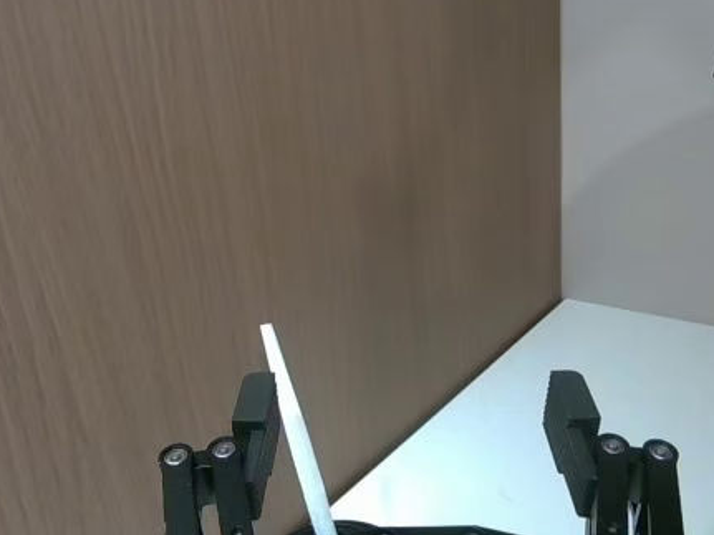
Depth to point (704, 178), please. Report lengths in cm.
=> 62.4 centimetres
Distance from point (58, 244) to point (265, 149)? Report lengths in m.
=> 0.130 metres
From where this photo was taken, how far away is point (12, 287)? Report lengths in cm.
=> 28.7 centimetres
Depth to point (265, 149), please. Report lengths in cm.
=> 38.3 centimetres
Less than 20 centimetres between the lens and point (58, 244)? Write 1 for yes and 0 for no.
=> 0
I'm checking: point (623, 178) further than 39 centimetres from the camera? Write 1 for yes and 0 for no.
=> 1
